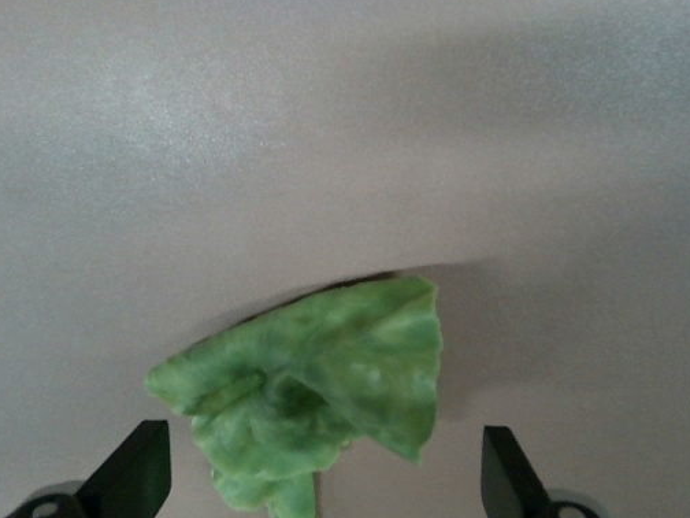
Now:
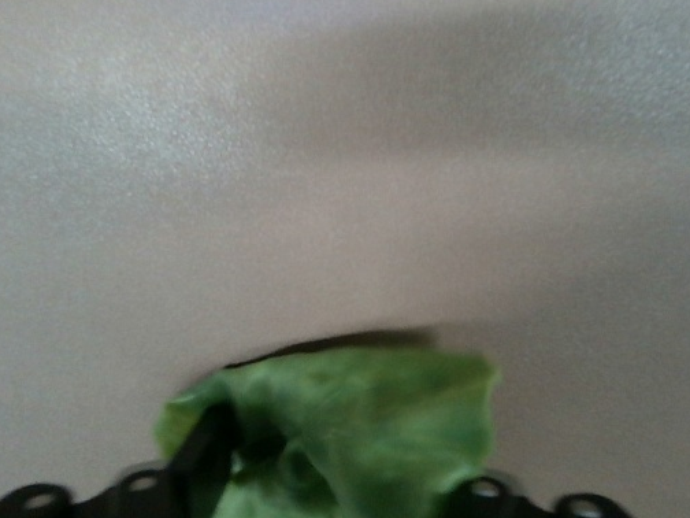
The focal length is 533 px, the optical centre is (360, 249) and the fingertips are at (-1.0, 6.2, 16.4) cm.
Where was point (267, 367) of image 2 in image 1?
[259, 320]
